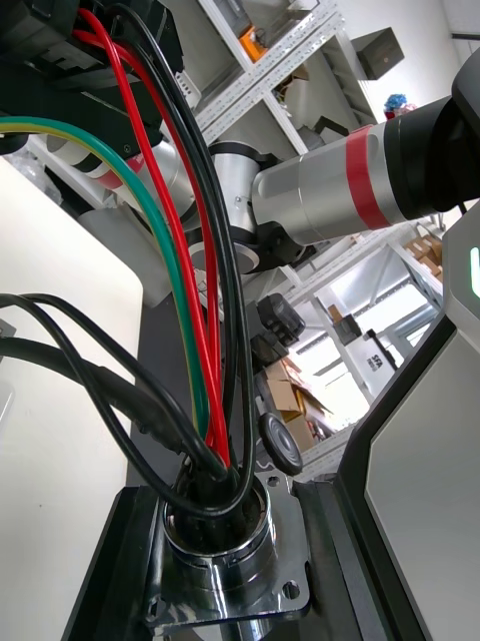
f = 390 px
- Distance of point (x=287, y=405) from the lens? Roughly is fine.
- Its depth is about 248 centimetres.
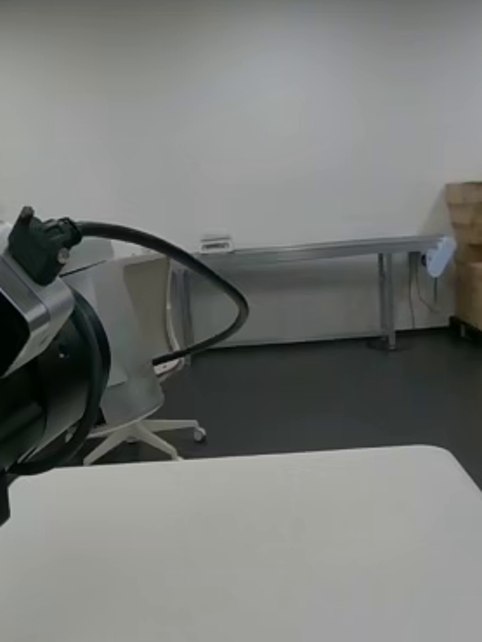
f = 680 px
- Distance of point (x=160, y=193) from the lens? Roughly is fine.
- Its depth is about 541 centimetres.
